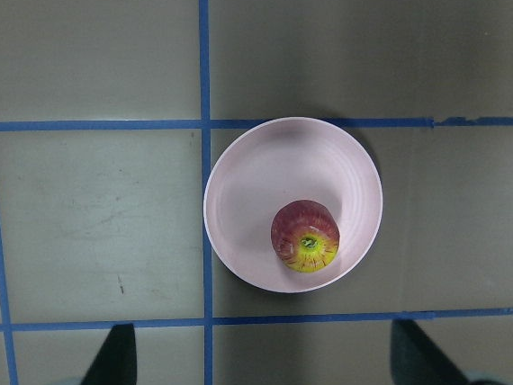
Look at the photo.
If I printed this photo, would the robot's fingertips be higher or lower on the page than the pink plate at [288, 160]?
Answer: Lower.
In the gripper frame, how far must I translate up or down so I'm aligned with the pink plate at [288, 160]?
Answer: 1.9 inches up.
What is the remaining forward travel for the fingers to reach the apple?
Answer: 10.2 inches.
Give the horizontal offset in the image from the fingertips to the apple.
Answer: 2.5 inches to the right.
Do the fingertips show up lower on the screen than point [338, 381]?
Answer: No.
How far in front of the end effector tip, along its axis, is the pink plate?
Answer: 12.6 inches.
